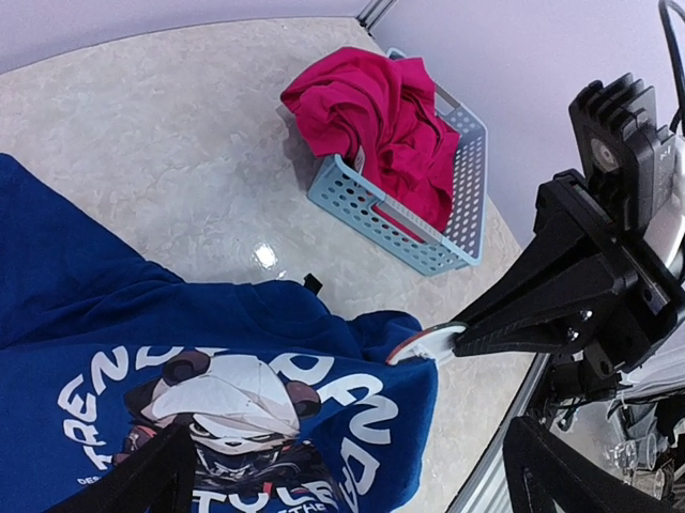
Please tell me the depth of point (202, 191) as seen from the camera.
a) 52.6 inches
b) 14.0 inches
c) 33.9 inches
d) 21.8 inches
b

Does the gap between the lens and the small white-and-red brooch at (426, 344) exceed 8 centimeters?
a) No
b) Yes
b

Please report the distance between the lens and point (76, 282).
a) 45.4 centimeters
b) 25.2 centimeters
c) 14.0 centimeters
b

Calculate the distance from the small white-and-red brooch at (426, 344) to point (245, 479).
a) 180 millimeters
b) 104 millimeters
a

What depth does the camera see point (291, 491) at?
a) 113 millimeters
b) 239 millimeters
b

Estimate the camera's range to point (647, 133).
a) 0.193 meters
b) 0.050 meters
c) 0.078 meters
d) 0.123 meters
c

